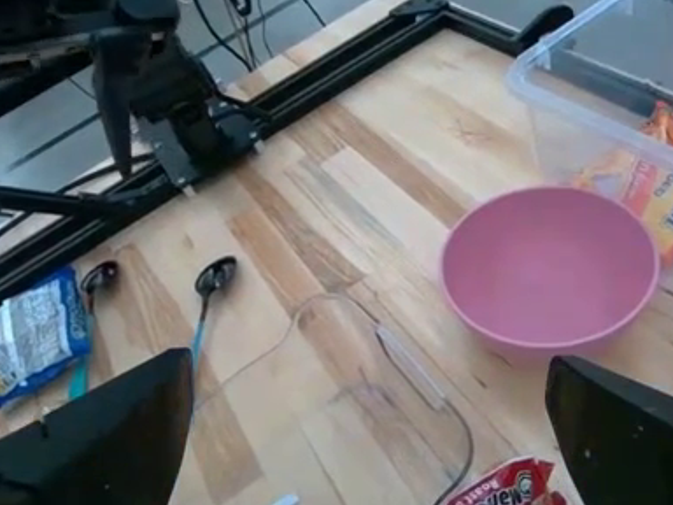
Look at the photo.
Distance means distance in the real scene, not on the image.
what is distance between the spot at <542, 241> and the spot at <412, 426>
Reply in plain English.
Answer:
186 mm
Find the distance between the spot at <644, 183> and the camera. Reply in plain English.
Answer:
Maybe 400 mm.
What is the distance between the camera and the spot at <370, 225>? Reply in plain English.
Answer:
595 mm.
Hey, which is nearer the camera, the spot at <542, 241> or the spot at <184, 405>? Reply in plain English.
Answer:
The spot at <184, 405> is closer.
